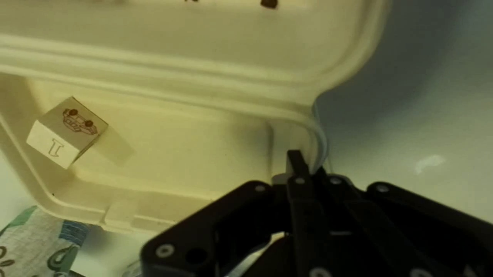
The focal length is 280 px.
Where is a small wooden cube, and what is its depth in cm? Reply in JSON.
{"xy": [67, 132], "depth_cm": 18.6}
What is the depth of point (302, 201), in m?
0.10
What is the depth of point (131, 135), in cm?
21.0
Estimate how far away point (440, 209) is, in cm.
10.6
